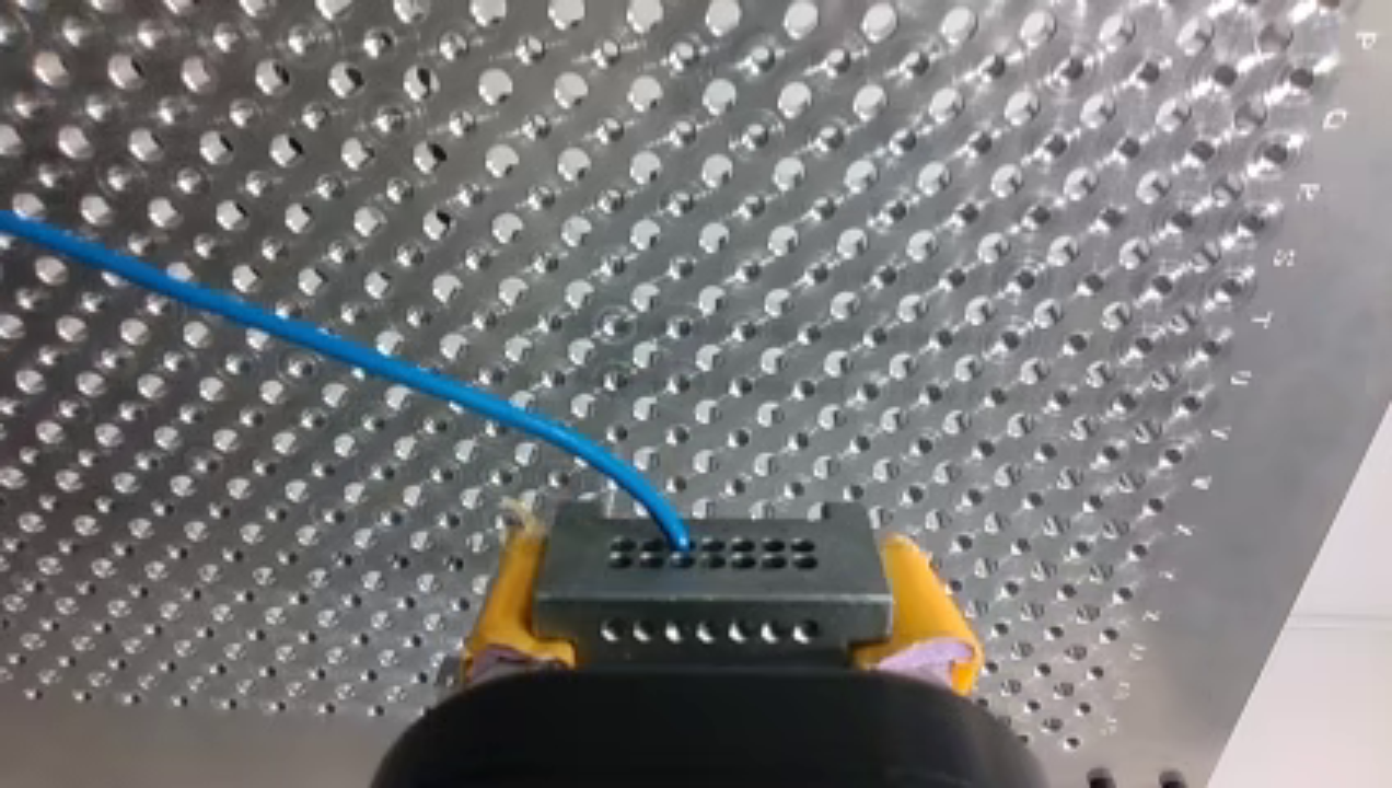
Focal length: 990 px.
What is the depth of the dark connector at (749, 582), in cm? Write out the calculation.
True size ≈ 4.1 cm
Edges: (533, 582), (888, 582)
Size in the image = 888 - 533 = 355 px
Distance = focal length × true size / size in the image = 990 × 4.1 / 355 = 11.4 cm
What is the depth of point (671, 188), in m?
0.279
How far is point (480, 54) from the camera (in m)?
0.261
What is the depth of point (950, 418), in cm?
31.7
